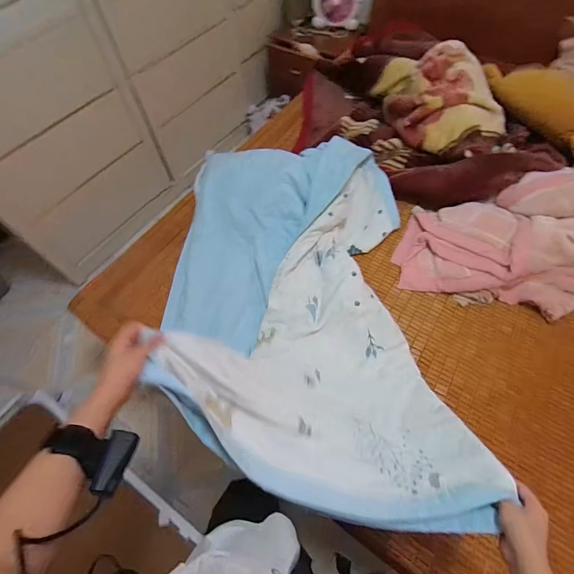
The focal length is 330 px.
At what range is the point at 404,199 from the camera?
3.750ft

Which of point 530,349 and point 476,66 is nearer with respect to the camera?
point 530,349

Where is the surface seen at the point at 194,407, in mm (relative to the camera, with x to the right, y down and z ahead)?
(-142, 185, 513)

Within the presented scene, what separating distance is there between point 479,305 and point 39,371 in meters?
1.548

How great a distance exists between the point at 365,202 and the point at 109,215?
110.6 cm

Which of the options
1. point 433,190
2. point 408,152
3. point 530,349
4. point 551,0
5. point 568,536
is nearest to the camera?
point 568,536

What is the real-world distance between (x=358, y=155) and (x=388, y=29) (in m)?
0.727

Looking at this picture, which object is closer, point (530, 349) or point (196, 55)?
point (530, 349)

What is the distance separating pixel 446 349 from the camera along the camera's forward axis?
892mm

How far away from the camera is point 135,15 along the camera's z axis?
1.302 metres

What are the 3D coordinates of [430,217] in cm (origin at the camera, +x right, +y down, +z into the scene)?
(47.0, -22.7, 107.6)

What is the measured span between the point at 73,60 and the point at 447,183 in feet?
4.423

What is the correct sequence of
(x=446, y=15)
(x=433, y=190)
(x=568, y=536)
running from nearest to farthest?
(x=568, y=536) < (x=433, y=190) < (x=446, y=15)

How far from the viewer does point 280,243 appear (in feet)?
3.302

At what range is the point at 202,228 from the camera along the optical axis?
1.033 metres

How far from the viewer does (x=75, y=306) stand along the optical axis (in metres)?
0.975

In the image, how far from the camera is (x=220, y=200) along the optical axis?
1.064 m

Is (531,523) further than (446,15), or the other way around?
(446,15)

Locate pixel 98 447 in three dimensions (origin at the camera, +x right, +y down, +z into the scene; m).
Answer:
(-0.244, 0.209, 0.434)

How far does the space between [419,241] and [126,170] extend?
125.9 centimetres

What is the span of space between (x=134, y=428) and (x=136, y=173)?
1078mm

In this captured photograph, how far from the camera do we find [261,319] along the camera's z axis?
93.3cm

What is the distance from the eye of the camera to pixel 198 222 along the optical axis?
1065 millimetres
